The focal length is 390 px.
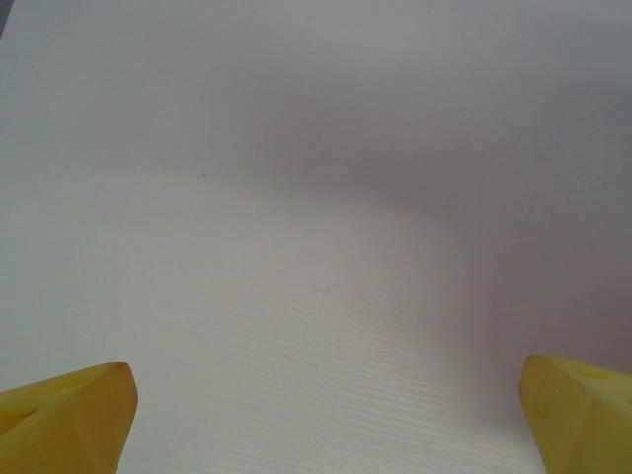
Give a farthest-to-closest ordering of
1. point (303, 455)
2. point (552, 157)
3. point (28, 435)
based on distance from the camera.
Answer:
point (552, 157) → point (303, 455) → point (28, 435)

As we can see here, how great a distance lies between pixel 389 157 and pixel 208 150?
11.9cm

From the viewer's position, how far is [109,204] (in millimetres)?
250

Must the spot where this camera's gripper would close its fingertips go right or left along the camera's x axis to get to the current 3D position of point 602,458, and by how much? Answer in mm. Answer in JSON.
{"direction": "right", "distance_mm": 49}

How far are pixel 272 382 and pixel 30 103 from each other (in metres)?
0.249

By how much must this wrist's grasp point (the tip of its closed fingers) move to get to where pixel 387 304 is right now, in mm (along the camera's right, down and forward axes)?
(44, 7, 145)

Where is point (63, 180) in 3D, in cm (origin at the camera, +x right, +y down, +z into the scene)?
(-16.5, -3.8, 25.3)

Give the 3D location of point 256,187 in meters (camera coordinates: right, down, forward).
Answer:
(-0.037, -0.032, 0.251)

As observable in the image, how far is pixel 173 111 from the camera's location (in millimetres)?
261

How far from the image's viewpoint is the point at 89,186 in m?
0.253

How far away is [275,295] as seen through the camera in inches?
9.43

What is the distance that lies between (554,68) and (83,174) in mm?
327

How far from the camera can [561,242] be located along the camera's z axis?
0.244 meters

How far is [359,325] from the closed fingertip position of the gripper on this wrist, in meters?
0.147

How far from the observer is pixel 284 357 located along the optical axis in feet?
0.765

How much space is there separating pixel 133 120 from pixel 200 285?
0.122 metres

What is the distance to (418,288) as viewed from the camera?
240 millimetres

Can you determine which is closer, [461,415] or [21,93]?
[461,415]

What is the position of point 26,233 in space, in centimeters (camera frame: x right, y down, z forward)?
(-18.6, -0.2, 24.8)

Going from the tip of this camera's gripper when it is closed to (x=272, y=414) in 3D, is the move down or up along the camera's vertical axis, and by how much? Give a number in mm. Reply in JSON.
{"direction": "down", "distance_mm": 70}

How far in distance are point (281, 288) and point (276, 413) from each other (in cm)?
7.3

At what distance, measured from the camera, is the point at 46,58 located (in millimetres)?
268

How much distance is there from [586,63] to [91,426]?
0.338 meters

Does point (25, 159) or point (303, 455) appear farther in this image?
point (25, 159)

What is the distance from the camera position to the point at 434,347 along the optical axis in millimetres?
234

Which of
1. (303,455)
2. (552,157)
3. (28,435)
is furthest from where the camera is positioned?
(552,157)
